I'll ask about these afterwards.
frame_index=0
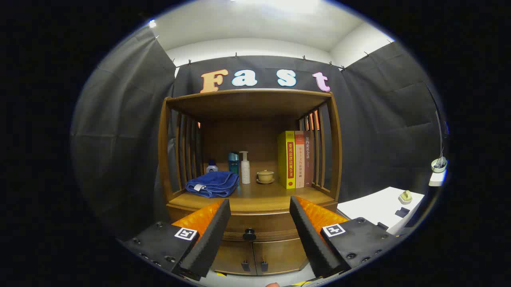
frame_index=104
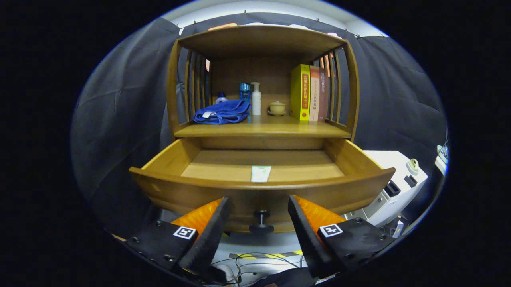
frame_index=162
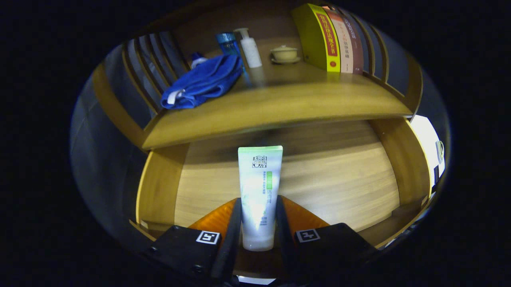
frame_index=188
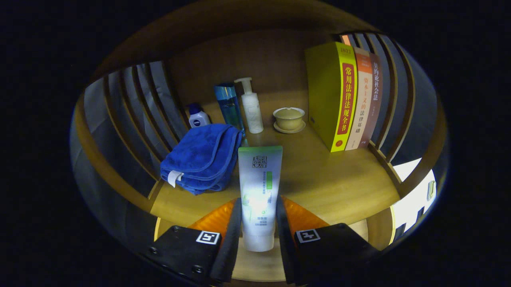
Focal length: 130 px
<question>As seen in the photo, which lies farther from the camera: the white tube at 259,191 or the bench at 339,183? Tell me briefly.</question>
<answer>The more distant is the bench.</answer>
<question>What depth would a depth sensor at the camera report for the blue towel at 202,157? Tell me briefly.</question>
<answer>Close to 8.5 inches.</answer>
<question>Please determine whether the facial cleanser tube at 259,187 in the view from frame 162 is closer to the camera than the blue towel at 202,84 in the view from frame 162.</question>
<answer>Yes</answer>
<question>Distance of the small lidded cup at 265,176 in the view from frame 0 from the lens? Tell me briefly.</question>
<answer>24.9 inches.</answer>
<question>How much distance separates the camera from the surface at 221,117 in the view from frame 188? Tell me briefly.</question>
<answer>Somewhere near 14.9 inches.</answer>
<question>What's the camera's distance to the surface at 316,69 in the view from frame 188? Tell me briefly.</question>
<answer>Maybe 8.4 inches.</answer>
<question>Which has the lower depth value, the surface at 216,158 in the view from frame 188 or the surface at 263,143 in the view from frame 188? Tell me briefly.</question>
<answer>The surface at 216,158 in the view from frame 188 sits closer.</answer>
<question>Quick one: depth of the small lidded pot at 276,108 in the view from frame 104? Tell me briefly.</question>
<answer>Roughly 23.4 inches.</answer>
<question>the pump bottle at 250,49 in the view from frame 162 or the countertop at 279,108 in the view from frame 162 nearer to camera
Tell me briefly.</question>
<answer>The closer one is the countertop.</answer>
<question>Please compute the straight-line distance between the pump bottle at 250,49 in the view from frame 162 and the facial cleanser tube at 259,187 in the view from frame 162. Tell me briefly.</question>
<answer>15.7 inches or so.</answer>
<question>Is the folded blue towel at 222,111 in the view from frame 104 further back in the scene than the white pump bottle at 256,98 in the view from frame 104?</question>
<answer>No</answer>
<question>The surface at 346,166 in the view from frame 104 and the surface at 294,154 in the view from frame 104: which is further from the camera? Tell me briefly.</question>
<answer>The surface at 294,154 in the view from frame 104, by depth.</answer>
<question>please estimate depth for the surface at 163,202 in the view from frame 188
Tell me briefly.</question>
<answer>Somewhere near 7.5 inches.</answer>
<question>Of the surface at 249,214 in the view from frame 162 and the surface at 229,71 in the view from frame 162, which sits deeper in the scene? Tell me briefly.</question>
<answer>the surface at 229,71 in the view from frame 162</answer>
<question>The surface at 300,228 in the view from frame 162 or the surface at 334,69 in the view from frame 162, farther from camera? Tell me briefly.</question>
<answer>Looks like the surface at 334,69 in the view from frame 162.</answer>
